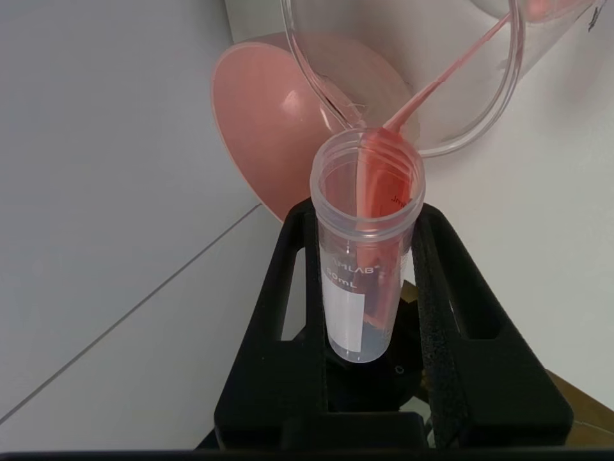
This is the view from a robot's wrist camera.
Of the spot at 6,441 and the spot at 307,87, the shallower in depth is the spot at 307,87.
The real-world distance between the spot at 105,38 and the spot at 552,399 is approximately 30.3 centimeters.
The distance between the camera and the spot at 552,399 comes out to 6.2 centimeters.
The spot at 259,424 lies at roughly 6.5 centimeters from the camera.
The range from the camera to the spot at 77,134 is 28.4 centimeters.
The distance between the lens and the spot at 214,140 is 38.4 centimeters.
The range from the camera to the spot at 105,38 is 26.7 centimeters.
